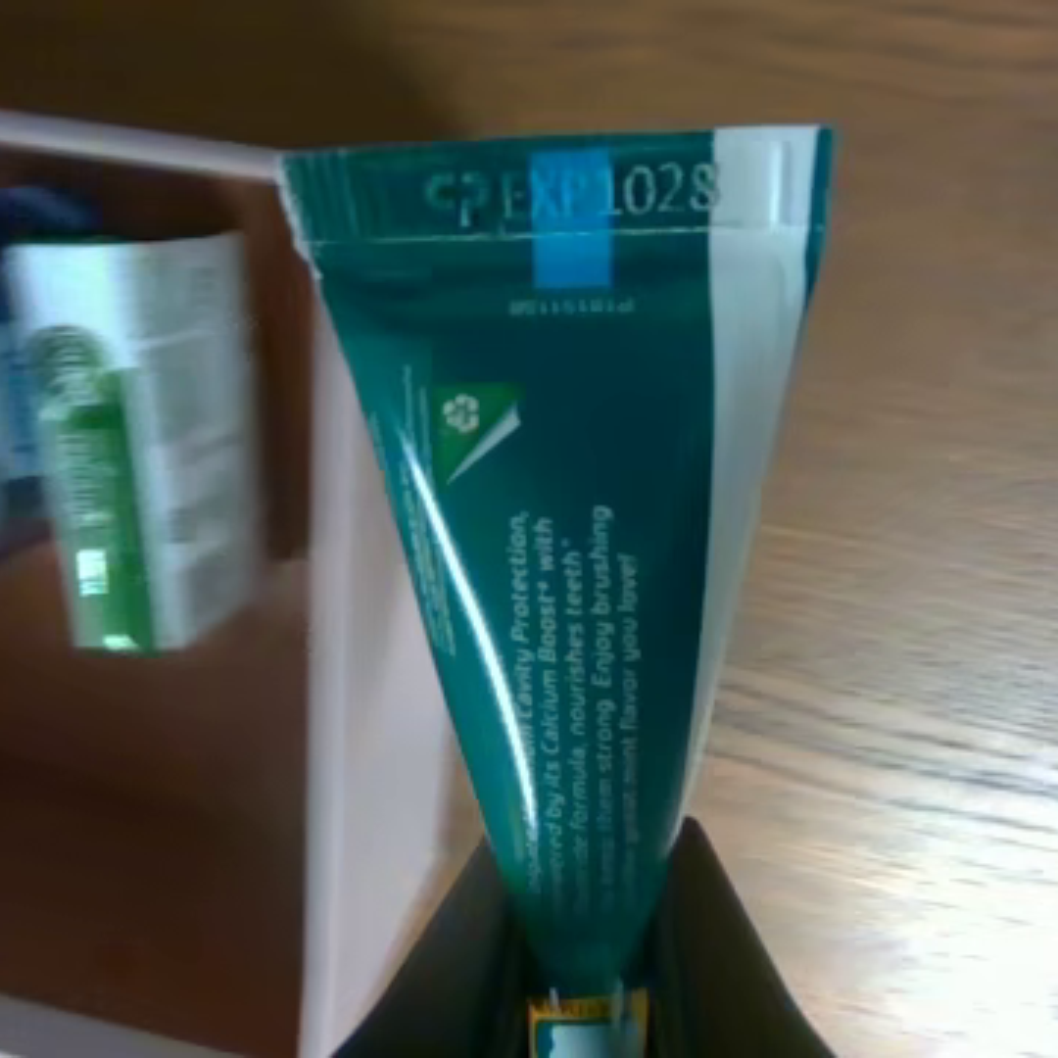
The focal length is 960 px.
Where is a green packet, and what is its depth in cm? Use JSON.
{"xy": [568, 274], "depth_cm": 6.6}
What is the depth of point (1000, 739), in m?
0.24
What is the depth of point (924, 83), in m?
0.19
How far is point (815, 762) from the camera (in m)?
0.25
